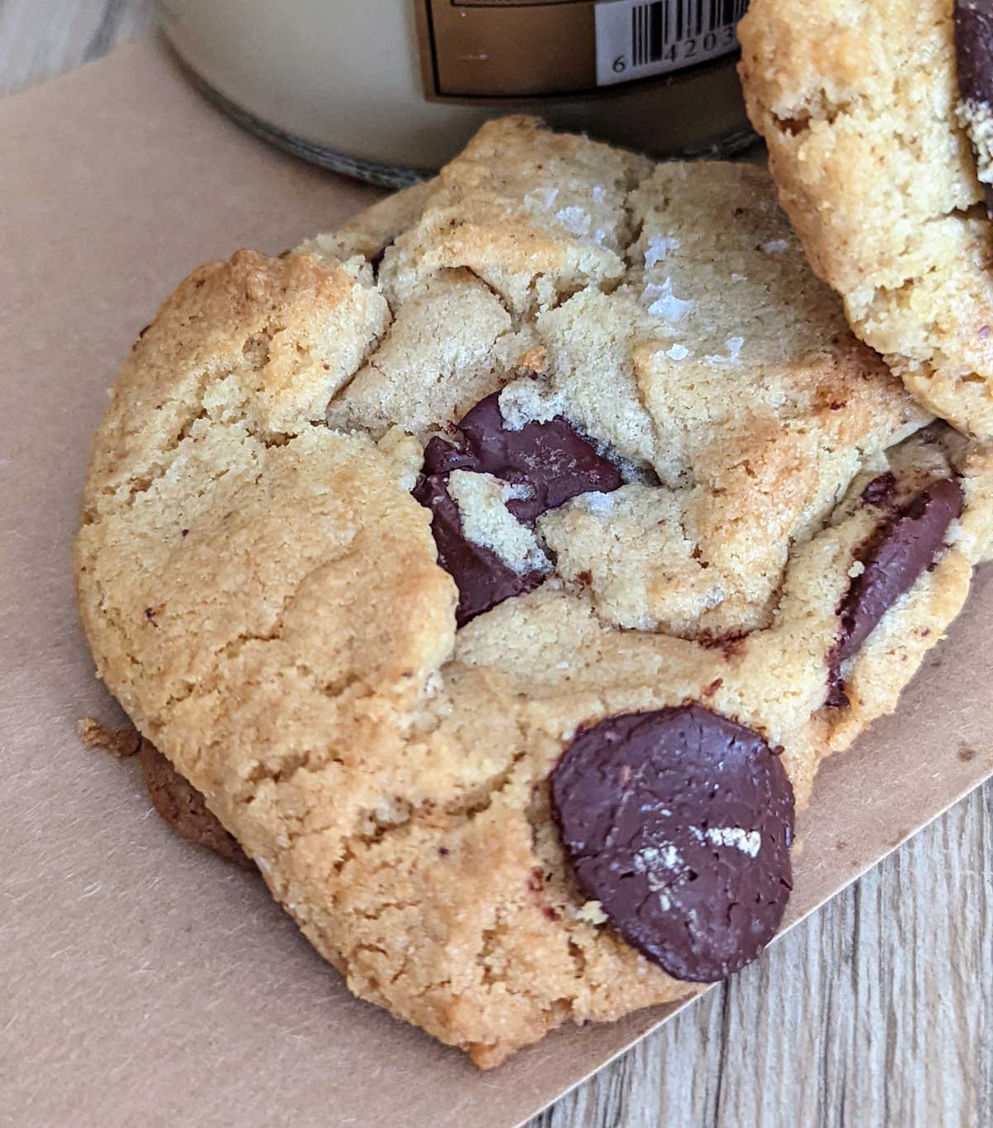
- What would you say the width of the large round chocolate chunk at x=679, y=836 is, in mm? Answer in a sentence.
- From the image, the width of the large round chocolate chunk at x=679, y=836 is estimated at 25 mm.
